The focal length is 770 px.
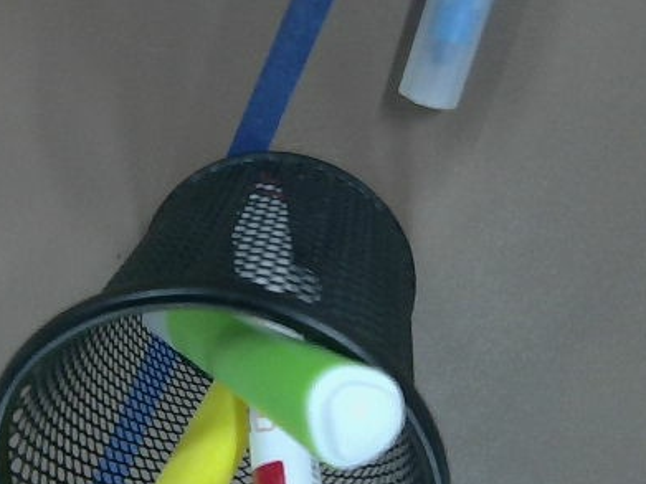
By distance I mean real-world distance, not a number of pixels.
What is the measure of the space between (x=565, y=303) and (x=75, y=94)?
15.1 centimetres

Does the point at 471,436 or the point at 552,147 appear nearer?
the point at 552,147

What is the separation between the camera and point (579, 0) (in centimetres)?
19.5

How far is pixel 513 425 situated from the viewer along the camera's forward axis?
0.241 metres

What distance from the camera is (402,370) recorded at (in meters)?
0.136

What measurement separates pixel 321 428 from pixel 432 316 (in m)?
0.125

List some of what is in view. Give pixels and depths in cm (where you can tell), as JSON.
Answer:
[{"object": "lime green pen", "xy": [278, 379], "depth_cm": 12.0}, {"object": "black mesh cup", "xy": [313, 237]}]

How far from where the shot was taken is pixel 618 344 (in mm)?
228

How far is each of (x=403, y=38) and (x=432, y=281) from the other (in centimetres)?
6.9

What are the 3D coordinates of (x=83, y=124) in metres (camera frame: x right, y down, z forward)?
(-0.067, -0.033, 0.216)

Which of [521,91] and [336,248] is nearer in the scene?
[336,248]

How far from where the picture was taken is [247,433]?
15.5 centimetres

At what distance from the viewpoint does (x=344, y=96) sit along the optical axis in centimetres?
20.8

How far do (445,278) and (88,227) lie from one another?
0.107 meters

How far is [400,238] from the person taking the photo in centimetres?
21.5

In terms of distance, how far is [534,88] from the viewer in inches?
8.02

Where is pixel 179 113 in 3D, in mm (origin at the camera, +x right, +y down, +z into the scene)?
(-40, -35, 212)
